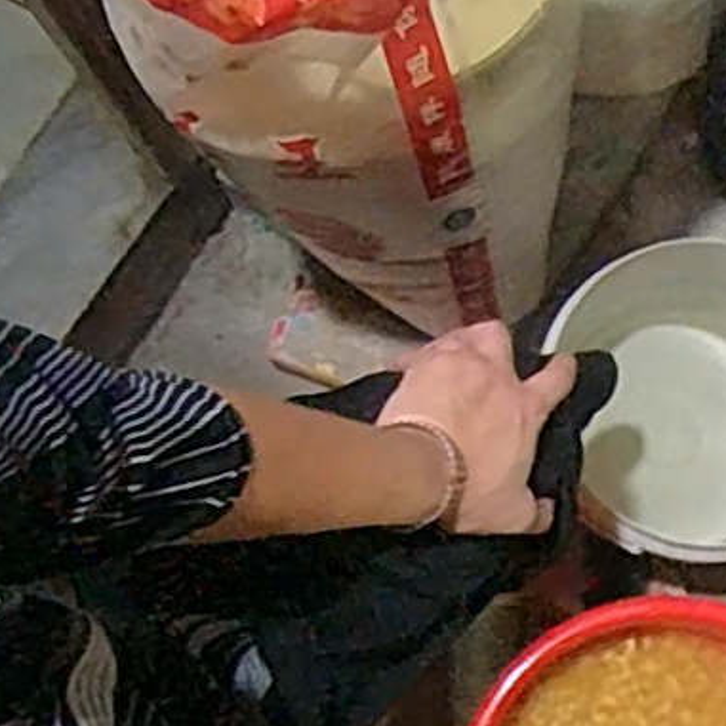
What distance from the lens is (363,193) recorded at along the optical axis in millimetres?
810

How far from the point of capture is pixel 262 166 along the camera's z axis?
2.569 ft

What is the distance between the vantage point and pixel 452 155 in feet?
2.525

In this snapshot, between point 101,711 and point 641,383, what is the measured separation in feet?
2.562

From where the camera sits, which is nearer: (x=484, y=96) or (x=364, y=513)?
(x=364, y=513)

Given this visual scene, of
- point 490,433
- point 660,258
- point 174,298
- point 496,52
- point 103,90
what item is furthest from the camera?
point 174,298

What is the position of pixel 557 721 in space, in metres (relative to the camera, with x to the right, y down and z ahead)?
(0.157, 0.289, 0.906)

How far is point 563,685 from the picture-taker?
911 millimetres

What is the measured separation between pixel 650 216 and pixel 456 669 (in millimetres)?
514

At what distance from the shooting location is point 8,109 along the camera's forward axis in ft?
4.156

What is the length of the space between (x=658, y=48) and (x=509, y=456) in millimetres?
569

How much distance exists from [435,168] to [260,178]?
0.126 metres

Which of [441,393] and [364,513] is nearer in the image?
[364,513]

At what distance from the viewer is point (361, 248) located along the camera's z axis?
3.033ft

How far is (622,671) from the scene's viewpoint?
906mm

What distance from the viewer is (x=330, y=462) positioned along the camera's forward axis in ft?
1.737

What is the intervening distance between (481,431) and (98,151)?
67.3 cm

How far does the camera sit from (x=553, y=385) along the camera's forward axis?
0.676 m

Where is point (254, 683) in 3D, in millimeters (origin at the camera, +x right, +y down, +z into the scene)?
(-55, 163, 586)

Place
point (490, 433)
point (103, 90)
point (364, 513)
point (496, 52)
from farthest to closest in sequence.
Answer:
point (103, 90), point (496, 52), point (490, 433), point (364, 513)

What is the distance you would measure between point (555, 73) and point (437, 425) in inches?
10.72

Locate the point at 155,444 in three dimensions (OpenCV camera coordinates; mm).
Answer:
(-76, 30, 426)

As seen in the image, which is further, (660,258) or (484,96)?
(660,258)
